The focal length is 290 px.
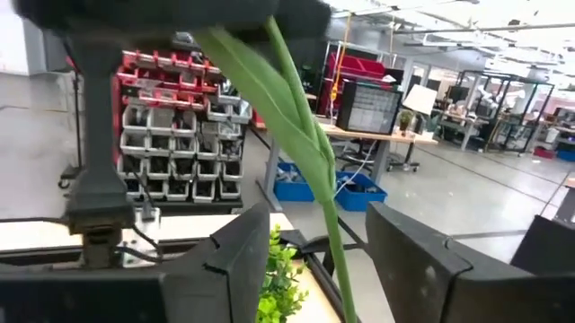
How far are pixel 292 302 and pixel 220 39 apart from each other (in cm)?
30.3

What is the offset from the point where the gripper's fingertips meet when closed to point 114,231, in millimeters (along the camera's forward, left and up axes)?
(353, 290, -91)

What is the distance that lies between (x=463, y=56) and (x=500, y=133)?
1.616 m

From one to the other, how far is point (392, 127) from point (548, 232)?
1302 millimetres

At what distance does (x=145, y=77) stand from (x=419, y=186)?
327.9 centimetres

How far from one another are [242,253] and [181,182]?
2195 mm

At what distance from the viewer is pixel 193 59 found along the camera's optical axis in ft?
6.265

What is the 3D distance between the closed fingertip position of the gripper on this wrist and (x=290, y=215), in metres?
2.449

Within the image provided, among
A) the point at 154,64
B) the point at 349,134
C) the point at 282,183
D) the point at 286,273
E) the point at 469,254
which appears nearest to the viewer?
the point at 469,254

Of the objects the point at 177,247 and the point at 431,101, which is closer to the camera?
the point at 177,247

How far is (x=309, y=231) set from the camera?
91.31 inches

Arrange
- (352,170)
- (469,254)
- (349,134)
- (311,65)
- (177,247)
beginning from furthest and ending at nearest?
(311,65) > (352,170) > (349,134) > (177,247) > (469,254)

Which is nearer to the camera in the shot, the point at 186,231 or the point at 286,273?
the point at 286,273

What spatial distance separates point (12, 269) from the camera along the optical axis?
0.424m

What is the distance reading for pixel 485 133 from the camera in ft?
18.004

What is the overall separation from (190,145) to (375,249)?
2.092 meters

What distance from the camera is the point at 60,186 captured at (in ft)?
7.071

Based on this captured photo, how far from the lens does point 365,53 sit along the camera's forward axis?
508.7 centimetres

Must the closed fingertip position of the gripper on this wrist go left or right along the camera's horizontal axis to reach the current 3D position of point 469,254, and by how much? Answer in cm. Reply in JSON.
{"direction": "right", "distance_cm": 2.9}

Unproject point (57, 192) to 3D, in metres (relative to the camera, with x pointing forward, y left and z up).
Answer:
(2.061, 1.657, -0.210)

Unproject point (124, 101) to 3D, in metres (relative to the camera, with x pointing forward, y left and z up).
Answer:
(1.924, 1.097, 0.411)

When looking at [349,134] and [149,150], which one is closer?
[149,150]

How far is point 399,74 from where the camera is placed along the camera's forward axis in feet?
14.296

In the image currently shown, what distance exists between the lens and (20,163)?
2.350m

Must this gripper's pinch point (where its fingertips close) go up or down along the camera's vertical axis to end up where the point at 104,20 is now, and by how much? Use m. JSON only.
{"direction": "up", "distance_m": 0.067}

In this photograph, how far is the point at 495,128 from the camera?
17.719 feet

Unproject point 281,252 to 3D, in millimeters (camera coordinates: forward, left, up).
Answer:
(362, 9, -112)
